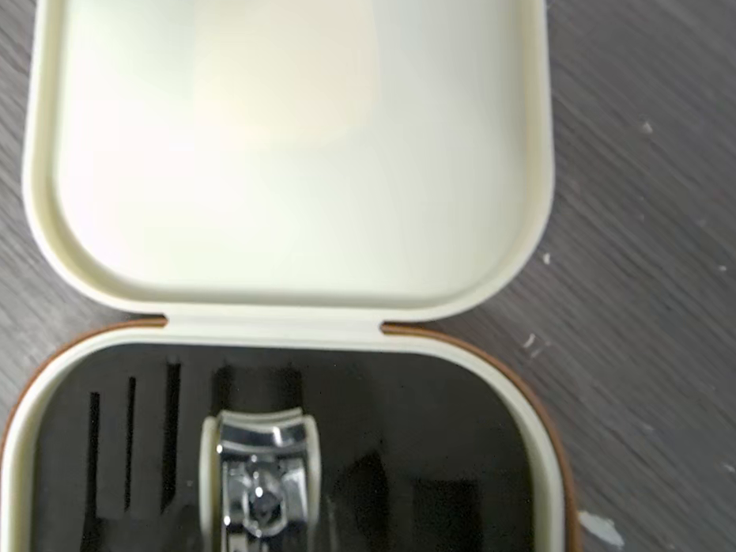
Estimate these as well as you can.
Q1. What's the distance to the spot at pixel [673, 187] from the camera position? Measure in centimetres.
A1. 12.3

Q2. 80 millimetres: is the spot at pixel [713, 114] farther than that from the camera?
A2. Yes

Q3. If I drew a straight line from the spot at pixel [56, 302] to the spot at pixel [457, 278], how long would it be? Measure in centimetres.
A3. 9.0

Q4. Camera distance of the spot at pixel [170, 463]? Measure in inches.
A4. 4.0

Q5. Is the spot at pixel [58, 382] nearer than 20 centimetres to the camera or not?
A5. Yes

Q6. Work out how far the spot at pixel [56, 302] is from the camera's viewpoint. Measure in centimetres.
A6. 11.2

